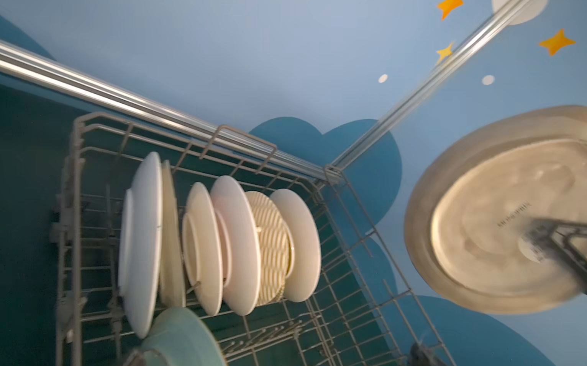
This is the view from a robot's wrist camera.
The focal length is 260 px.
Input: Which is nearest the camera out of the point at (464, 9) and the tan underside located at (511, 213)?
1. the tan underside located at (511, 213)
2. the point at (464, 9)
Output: 1. the tan underside located at (511, 213)
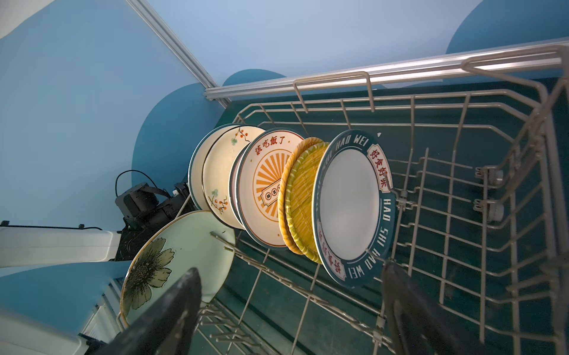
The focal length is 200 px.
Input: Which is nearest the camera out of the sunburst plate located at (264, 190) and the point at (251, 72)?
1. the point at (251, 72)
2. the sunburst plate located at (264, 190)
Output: 2. the sunburst plate located at (264, 190)
